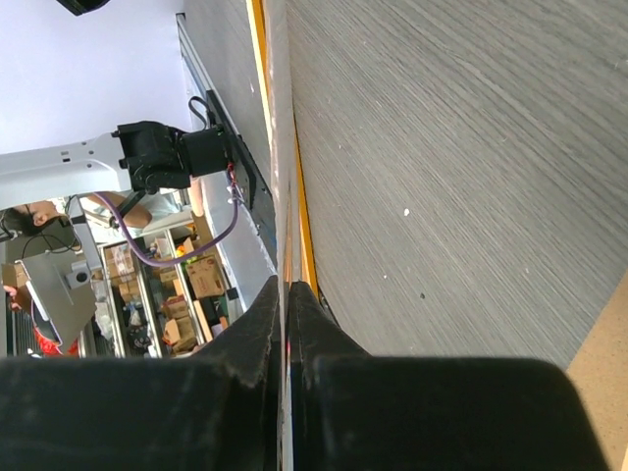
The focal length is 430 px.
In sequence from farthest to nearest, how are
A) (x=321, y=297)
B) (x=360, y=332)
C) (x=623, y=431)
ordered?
(x=321, y=297), (x=360, y=332), (x=623, y=431)

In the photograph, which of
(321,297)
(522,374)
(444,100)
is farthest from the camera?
(321,297)

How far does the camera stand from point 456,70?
0.580ft

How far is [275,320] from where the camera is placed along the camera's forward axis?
10.0cm

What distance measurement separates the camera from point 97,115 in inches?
32.07

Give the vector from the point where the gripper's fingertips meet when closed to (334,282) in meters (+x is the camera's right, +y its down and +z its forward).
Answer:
(0.027, 0.024, 0.232)

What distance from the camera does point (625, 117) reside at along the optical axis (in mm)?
123

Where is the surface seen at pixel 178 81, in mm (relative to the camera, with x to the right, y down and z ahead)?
(-273, -308, 838)

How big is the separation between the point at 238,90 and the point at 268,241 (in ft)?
0.620

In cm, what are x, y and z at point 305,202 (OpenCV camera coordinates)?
(-0.8, -3.0, 38.8)

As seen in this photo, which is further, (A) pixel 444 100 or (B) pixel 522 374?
(A) pixel 444 100

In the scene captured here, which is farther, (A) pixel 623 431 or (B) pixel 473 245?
(B) pixel 473 245

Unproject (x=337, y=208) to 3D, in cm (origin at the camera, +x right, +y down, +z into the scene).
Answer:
(1.8, -2.1, 33.1)

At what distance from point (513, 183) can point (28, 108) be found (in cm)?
85.7

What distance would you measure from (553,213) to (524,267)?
29 mm

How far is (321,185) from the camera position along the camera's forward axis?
1.134 ft

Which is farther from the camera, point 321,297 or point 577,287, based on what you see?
point 321,297

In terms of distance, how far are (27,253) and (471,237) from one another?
34.99 inches

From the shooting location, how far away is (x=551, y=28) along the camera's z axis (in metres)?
0.135

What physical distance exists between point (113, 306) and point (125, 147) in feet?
11.689

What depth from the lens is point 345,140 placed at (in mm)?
285

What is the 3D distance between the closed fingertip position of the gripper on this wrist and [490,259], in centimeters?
9.7

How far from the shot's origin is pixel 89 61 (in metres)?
0.732

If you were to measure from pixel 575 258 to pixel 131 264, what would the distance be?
4.107 meters

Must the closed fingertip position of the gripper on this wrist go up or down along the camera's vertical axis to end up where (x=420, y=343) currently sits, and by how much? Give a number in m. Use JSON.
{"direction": "down", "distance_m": 0.051}

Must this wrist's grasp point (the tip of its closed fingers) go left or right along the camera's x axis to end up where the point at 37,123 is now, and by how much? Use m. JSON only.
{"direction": "left", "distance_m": 0.511}

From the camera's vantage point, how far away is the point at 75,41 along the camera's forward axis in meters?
0.698
